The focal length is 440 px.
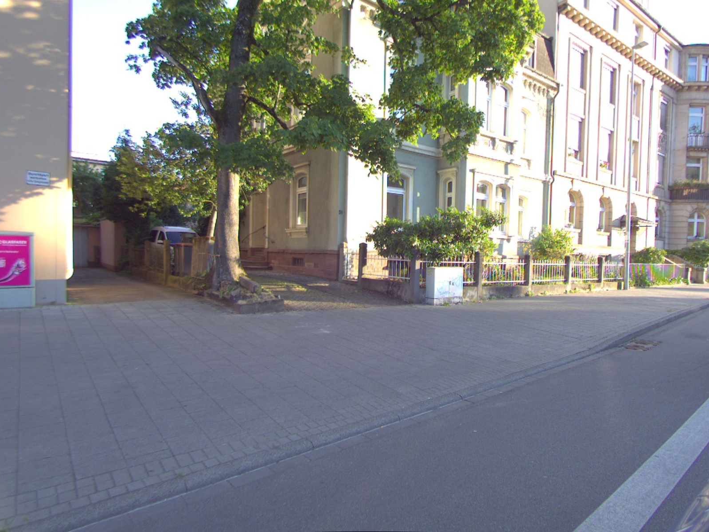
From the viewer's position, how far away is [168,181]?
11.7m

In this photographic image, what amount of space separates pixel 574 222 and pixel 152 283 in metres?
20.8

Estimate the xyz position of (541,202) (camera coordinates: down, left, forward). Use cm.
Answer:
(-295, -912, 2107)

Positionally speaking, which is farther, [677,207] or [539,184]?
[677,207]

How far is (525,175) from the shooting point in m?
20.3

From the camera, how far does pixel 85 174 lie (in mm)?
32877

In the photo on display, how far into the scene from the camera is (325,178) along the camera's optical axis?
49.4ft

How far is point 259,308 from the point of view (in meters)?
8.91

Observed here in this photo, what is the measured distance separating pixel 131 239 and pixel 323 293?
11546mm

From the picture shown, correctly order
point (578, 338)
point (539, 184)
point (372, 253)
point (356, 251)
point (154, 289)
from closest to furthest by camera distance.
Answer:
point (578, 338) < point (154, 289) < point (356, 251) < point (372, 253) < point (539, 184)

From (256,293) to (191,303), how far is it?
1491 mm

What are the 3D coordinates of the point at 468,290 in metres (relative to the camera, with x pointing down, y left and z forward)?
(0.69, -3.30, 12.60)

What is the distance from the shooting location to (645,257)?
21826 millimetres

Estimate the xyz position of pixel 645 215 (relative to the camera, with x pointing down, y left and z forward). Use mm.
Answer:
(-3187, -19086, 28135)

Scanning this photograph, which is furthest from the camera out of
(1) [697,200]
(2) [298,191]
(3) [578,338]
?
(1) [697,200]

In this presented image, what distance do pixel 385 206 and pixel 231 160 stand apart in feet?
25.1

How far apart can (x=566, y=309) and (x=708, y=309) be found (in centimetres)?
551

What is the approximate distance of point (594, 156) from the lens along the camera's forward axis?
78.7 ft

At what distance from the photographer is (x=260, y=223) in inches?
800

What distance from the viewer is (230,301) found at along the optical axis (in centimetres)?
926

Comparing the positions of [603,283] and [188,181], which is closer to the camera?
[188,181]

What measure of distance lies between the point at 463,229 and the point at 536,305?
9.44 ft

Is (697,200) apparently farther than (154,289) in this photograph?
Yes
